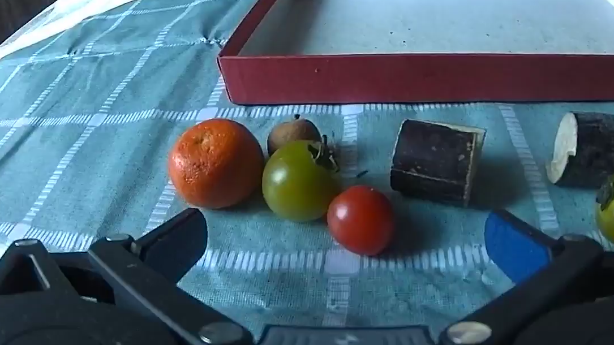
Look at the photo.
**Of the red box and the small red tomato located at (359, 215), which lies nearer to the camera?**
The small red tomato is in front.

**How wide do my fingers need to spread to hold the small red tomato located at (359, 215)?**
Maybe 26 millimetres.

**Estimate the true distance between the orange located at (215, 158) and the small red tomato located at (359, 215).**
Just about 67 millimetres.

